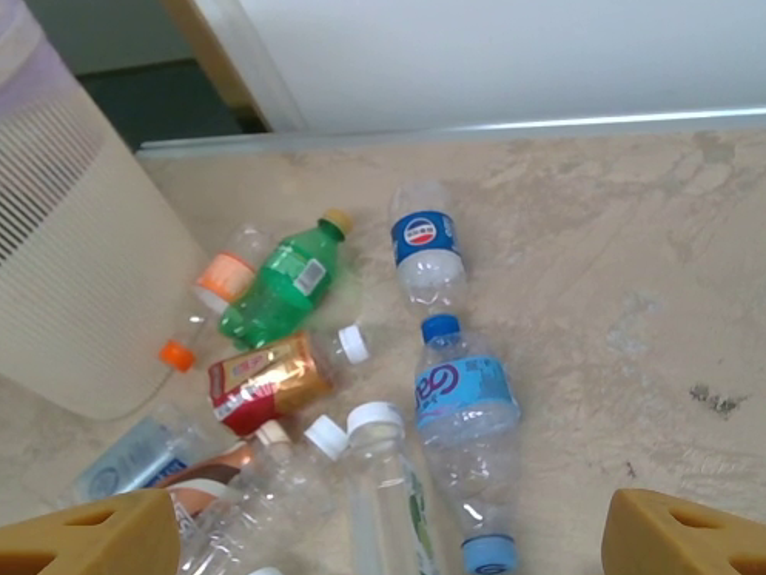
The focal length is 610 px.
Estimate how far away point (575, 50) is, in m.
0.631
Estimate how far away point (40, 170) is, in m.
0.441
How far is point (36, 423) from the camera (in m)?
0.624
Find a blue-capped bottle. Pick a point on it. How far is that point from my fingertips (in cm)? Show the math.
Where the fingertips would meet: at (390, 517), depth ≈ 9.4 cm
Blue-capped bottle: at (423, 225), depth ≈ 51.0 cm
Ahead = object depth - fingertip depth = 51.0 - 9.4 = 41.6 cm
Right of the fingertips ≈ 3.0 cm
Down from the fingertips ≈ -9.5 cm
Distance = √(ahead² + right² + down²) = √(41.6² + 3.0² + (-9.5)²) = 42.8 cm
